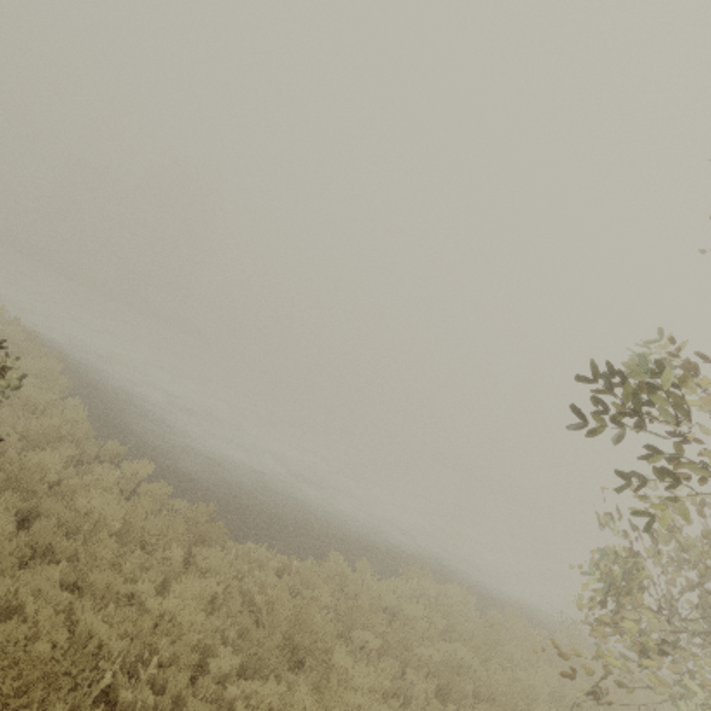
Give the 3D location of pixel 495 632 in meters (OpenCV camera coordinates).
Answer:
(2.74, 5.44, 10.89)

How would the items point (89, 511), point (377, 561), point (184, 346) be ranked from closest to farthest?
point (89, 511) → point (377, 561) → point (184, 346)

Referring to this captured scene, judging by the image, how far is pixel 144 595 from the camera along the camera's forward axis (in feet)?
21.0

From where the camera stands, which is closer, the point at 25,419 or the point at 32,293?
the point at 25,419

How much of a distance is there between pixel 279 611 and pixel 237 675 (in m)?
0.98

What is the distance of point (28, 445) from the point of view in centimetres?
944

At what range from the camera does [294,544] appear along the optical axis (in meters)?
11.9

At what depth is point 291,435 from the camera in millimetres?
28224

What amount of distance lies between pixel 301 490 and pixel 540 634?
7.56 m

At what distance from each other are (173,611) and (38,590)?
4.76 feet

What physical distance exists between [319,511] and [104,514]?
875 cm

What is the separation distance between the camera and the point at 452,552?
63.4 ft

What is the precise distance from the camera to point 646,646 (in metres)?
6.73

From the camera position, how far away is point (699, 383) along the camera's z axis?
174 inches

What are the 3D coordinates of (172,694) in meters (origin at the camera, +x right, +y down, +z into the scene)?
(-1.78, 3.30, 5.36)

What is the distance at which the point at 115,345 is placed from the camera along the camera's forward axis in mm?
27318

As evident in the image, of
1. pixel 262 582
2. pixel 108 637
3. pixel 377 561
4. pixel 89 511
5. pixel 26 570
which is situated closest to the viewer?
pixel 108 637

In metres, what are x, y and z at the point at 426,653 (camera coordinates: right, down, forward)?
(1.10, 4.67, 8.68)

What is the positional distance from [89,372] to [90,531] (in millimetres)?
11663

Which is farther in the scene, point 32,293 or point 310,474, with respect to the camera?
point 32,293

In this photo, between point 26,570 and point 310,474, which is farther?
point 310,474
